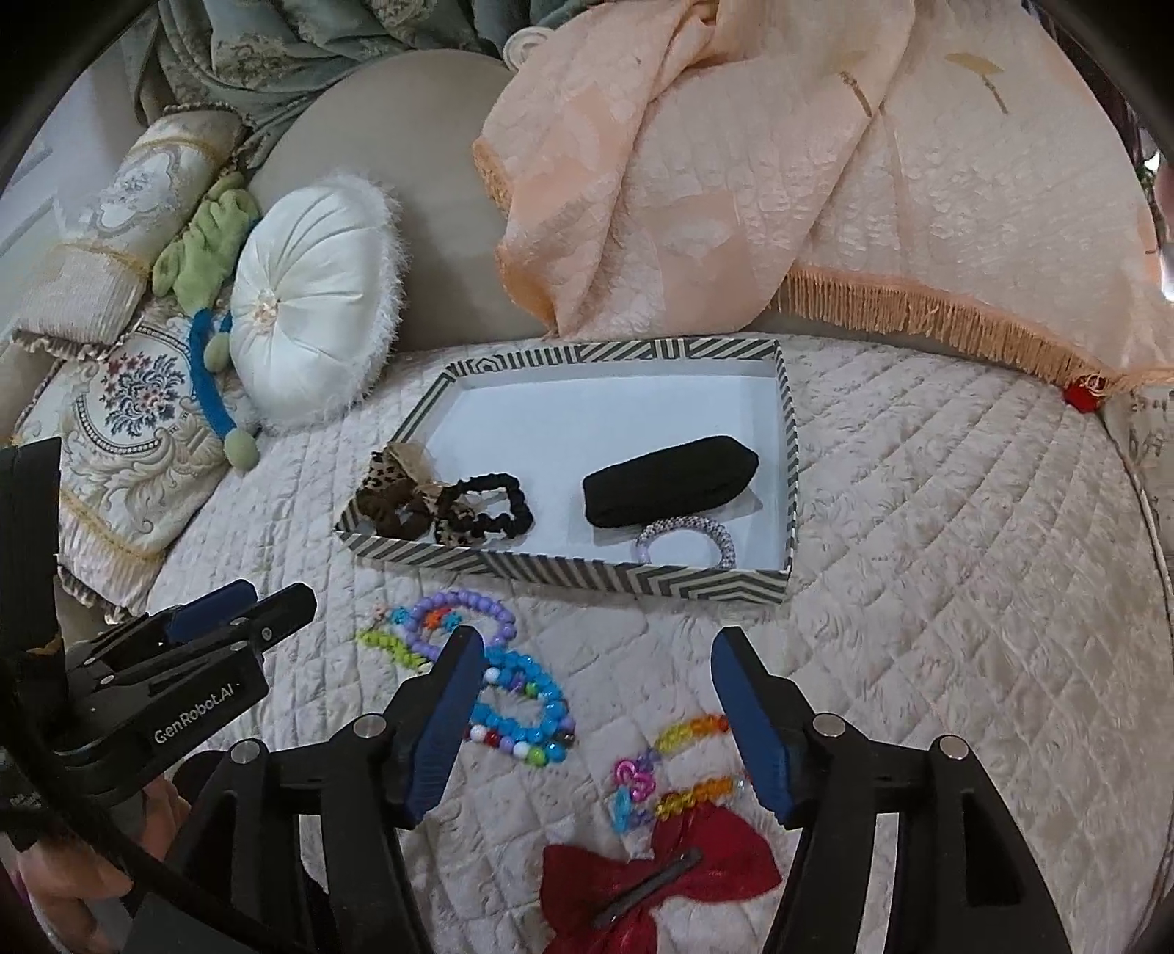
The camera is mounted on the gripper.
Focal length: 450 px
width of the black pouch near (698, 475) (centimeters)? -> 4.4 cm.
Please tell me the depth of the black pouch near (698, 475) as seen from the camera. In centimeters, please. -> 26.6 cm.
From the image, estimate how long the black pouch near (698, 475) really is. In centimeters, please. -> 10.9 cm.
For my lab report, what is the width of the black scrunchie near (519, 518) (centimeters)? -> 6.4 cm.
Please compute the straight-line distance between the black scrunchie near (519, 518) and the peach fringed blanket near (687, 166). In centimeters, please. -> 35.7 cm.
